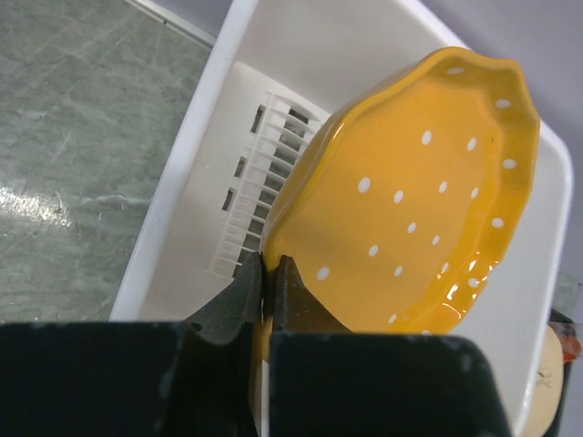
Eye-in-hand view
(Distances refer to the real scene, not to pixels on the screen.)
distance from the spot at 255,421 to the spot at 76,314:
27 cm
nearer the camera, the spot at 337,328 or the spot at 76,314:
the spot at 337,328
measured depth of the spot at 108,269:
30 cm
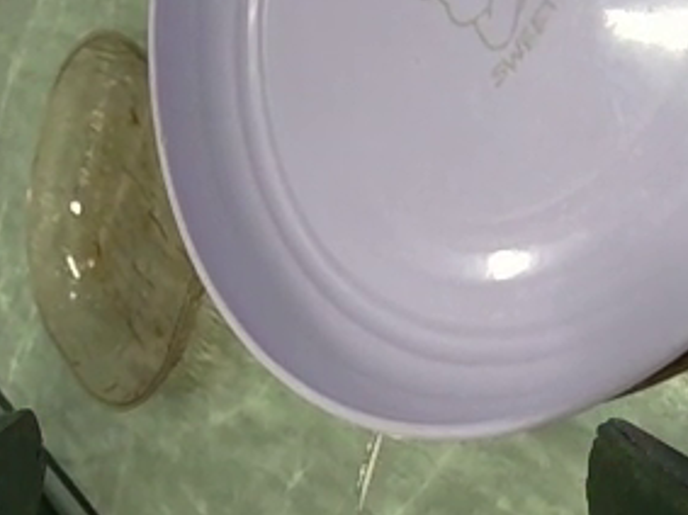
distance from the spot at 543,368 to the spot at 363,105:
9 cm
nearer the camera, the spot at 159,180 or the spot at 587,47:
the spot at 587,47
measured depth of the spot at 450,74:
22 cm
